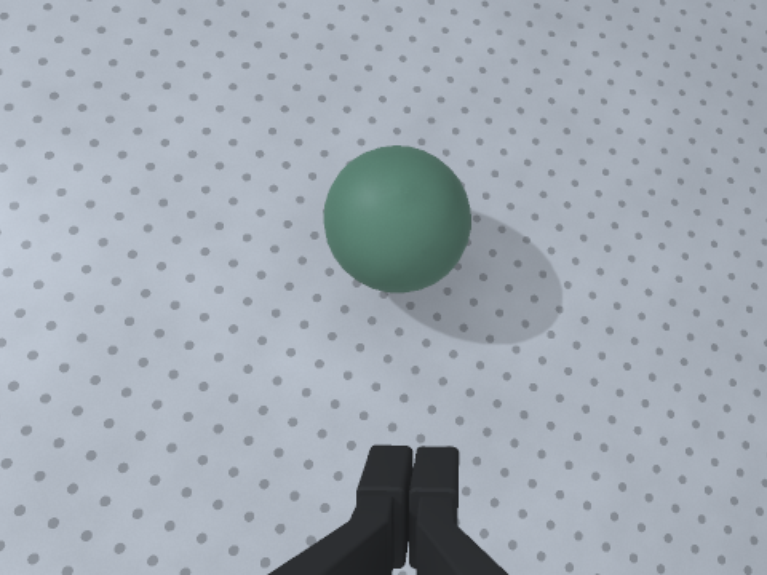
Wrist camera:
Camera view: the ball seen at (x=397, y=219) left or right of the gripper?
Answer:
left
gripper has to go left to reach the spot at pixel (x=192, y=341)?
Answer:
Yes.
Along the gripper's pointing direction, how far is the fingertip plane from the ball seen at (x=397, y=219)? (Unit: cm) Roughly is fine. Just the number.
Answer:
12
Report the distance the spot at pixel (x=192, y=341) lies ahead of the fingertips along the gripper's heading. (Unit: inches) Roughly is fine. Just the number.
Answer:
5
